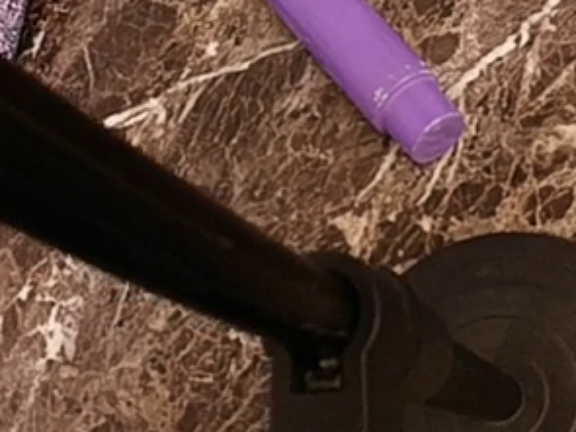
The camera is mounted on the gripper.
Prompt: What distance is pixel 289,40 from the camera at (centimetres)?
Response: Depth: 30.6 centimetres.

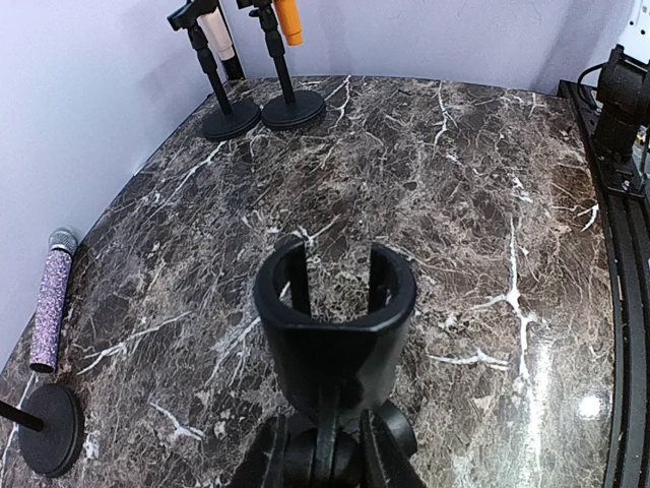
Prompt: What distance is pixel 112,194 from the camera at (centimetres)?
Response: Depth: 54.0 centimetres.

